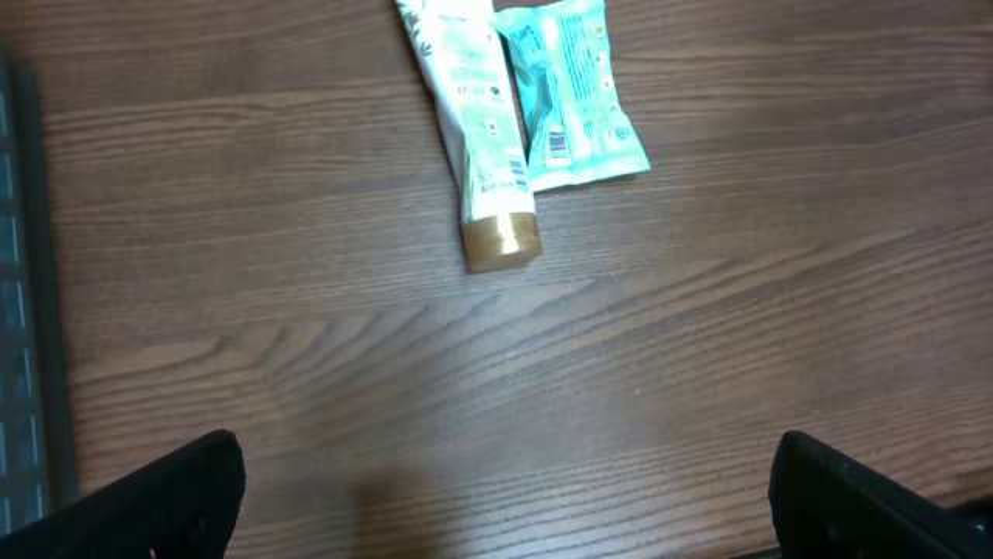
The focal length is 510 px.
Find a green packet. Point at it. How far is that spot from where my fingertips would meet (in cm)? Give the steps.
Where the fingertips would meet: pixel (493, 459), depth: about 9.5 cm
Green packet: pixel (587, 149), depth: about 34.0 cm
Forward = object depth - fingertip depth = 34.0 - 9.5 = 24.5 cm
Right of the fingertips: about 6.1 cm
Down from the fingertips: about -12.2 cm
Distance = sqrt(forward^2 + right^2 + down^2) = sqrt(24.5^2 + 6.1^2 + (-12.2)^2) = 28.0 cm
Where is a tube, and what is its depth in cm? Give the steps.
Position in the image: (456, 45)
Edge pixels: (445, 137), (515, 118)
Span in the image = sqrt((515 - 445)^2 + (137 - 118)^2) = 73 px
Real span: about 4.7 cm
Distance from the camera = focal length * real span / span in the image = 510 * 4.7 / 73 = 32.8 cm
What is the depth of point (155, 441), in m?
0.317
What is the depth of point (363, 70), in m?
0.353
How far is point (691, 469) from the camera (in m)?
0.352
